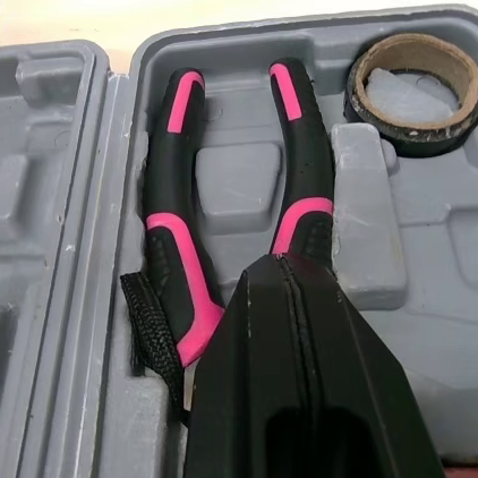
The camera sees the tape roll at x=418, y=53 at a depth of 13.8 cm.
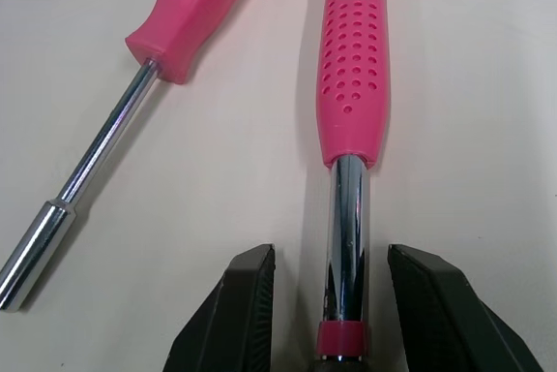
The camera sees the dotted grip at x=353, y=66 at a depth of 10.4 cm.
